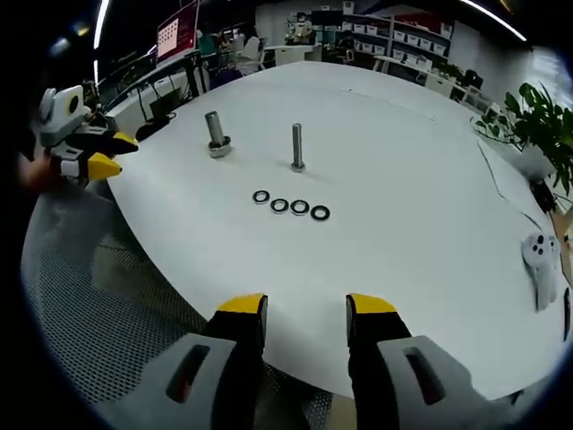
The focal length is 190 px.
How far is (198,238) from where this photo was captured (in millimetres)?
175

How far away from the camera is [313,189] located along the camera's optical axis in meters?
0.21

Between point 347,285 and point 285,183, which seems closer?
point 347,285

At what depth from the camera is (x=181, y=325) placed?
121 mm

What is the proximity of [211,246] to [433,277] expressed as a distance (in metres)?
0.22

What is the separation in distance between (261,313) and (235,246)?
9.5 cm

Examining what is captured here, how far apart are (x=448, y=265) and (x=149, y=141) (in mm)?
613

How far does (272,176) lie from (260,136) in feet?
0.35

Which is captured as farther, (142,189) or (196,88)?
(196,88)

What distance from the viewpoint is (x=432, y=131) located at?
319mm

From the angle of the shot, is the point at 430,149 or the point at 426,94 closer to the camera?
the point at 430,149

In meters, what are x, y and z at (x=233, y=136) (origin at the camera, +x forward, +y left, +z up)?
(0.293, 0.112, 0.133)

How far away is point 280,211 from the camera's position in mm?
192

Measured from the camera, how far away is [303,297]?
0.461ft

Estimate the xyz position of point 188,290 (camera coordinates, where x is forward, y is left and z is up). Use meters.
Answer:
(0.142, 0.100, -0.070)

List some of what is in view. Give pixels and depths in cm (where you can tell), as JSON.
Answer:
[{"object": "round white table", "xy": [403, 179], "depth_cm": 21.9}, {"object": "thicker bolt", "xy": [215, 134], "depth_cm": 23.2}, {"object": "thin threaded stud", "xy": [296, 148], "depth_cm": 20.5}, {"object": "white controller", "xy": [538, 260]}]

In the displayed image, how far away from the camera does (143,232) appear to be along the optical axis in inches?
7.07

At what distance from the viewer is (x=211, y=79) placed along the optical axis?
1.81 metres
